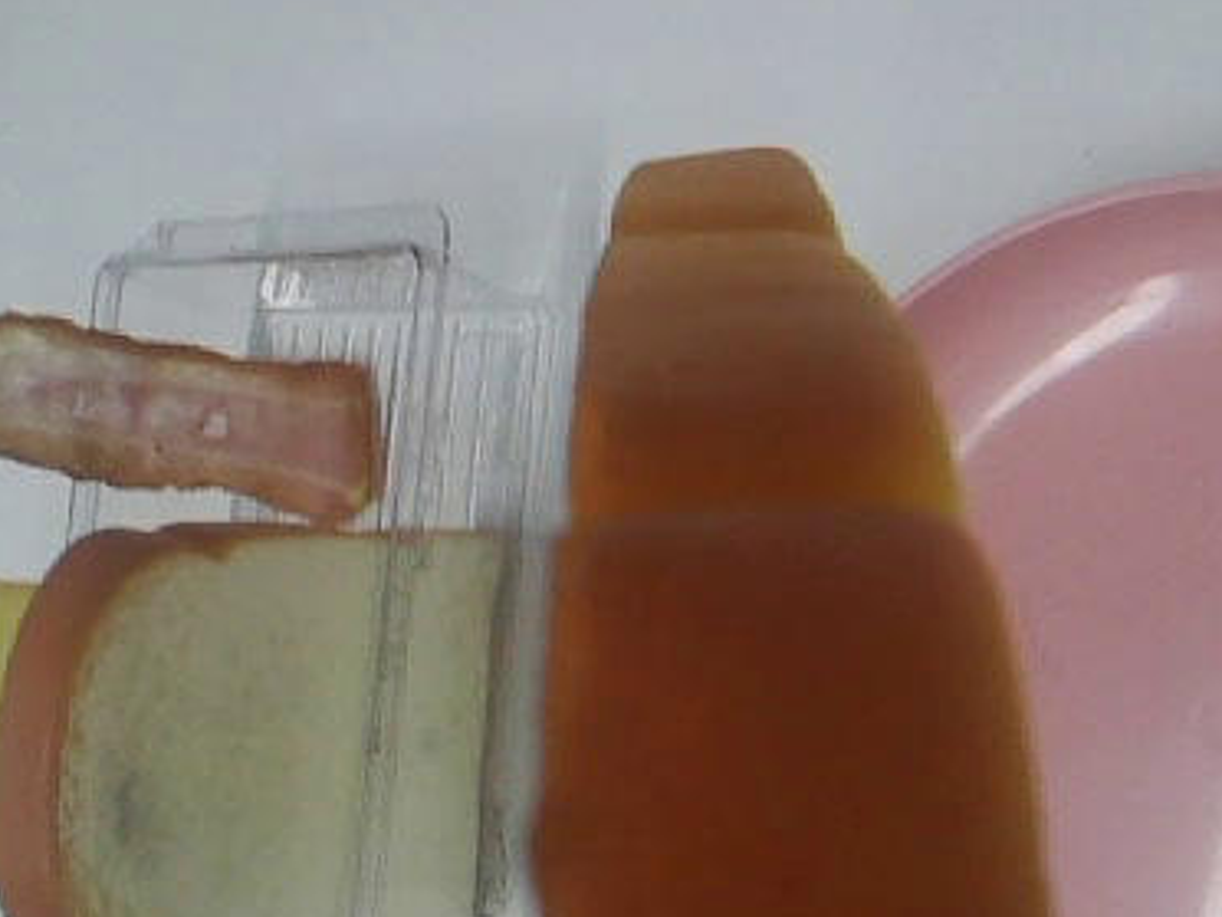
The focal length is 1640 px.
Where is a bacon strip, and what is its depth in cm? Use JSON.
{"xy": [57, 396], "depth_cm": 45.3}
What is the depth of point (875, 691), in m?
0.069
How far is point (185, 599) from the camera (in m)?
0.340
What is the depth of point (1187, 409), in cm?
33.1
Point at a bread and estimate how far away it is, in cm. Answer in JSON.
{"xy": [182, 718], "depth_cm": 34.1}
